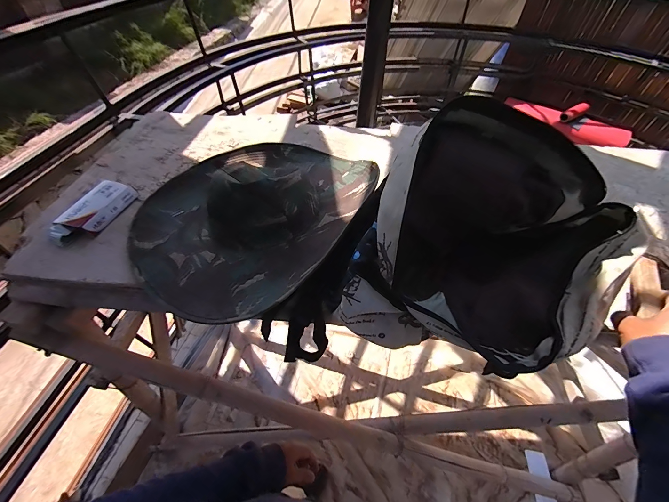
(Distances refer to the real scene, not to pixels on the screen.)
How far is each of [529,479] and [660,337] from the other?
121.3 cm

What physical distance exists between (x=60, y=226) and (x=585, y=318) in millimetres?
771

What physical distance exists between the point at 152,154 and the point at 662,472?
0.939 meters

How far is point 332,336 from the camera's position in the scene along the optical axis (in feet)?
4.997

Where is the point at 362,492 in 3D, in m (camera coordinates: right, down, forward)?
(0.108, 0.934, 1.134)

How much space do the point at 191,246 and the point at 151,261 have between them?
64 millimetres

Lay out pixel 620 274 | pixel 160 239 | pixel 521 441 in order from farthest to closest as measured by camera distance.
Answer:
pixel 521 441 > pixel 160 239 > pixel 620 274

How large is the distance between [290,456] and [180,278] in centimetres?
37.3

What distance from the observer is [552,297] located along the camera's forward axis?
357 mm

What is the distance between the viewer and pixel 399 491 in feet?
3.679

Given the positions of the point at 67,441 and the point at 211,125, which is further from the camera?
the point at 67,441

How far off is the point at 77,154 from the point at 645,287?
1.553 metres

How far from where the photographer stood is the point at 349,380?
1393 millimetres

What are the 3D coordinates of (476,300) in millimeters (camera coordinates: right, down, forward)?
(173, 61, 358)

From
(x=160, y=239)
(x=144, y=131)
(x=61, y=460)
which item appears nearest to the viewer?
(x=160, y=239)

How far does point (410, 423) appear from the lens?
0.842 m

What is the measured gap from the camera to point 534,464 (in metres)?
1.209

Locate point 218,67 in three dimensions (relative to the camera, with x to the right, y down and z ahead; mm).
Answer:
(-624, -989, 1577)

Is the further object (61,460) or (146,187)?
(61,460)

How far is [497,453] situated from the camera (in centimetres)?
122.8

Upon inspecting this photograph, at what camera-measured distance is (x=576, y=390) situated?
1.255 m

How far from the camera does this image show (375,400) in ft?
4.447

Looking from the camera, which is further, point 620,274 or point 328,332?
point 328,332
